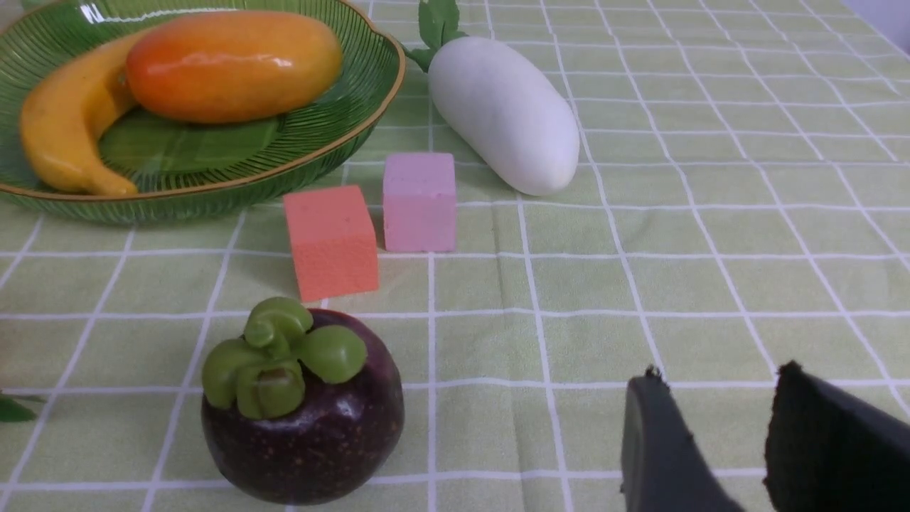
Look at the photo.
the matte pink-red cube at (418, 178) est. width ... 3.3 cm.
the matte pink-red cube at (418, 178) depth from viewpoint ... 29.9 cm.
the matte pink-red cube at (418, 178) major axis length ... 4.7 cm.
